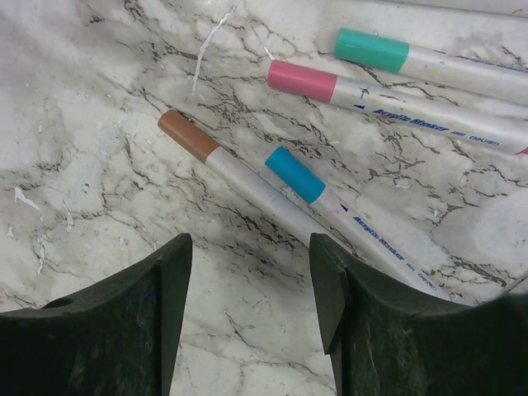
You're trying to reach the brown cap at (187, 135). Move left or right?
left

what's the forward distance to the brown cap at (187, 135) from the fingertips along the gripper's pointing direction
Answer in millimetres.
46 mm

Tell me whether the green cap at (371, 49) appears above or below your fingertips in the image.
above

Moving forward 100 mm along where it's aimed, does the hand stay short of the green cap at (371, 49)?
no

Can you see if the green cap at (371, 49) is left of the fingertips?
no

